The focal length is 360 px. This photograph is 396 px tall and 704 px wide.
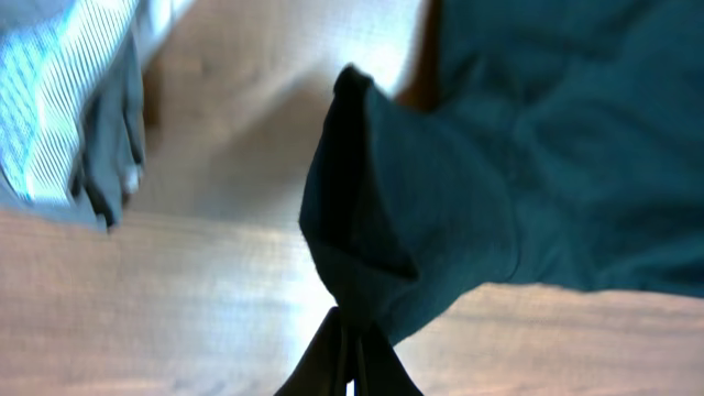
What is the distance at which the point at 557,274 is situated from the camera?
1.110 ft

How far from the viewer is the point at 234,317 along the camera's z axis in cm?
31.7

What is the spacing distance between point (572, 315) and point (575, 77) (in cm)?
24.3

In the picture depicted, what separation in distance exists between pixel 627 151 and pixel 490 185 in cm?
13.5

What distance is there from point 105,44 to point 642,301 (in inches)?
20.32

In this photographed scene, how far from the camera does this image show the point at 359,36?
10.25 inches

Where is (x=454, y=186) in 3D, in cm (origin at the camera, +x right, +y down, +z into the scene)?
(8.1, -1.0, 28.5)

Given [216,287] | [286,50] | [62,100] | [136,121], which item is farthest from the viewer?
[216,287]

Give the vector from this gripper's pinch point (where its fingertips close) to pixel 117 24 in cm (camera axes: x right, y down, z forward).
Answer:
(-11.4, -11.9, 7.7)

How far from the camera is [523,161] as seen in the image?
300 mm

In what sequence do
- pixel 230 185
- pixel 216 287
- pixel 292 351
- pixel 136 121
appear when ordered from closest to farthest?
pixel 136 121, pixel 230 185, pixel 216 287, pixel 292 351

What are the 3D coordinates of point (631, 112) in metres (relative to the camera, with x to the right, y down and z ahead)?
(0.239, -0.074, 0.303)

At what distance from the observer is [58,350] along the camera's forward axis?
302 millimetres

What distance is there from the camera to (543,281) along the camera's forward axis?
34.3 cm

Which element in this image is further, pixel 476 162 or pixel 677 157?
pixel 677 157

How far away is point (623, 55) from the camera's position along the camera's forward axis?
11.22 inches

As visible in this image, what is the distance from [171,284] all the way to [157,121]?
13.5cm

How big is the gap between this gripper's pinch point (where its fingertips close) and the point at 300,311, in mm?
244

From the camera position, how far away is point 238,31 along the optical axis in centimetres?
24.8

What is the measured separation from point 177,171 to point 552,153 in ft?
1.00

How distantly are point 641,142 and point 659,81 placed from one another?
0.05 meters

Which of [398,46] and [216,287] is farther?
[216,287]

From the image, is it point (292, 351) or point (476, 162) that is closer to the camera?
point (476, 162)

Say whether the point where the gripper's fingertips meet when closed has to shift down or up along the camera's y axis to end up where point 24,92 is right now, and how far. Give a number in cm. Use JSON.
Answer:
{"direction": "up", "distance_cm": 8.5}

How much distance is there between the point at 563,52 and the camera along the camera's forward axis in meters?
0.28

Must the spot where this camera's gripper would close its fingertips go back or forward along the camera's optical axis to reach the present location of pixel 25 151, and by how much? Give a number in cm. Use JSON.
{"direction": "forward", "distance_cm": 8.5}

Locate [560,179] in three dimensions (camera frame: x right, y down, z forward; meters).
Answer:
(0.181, -0.017, 0.310)
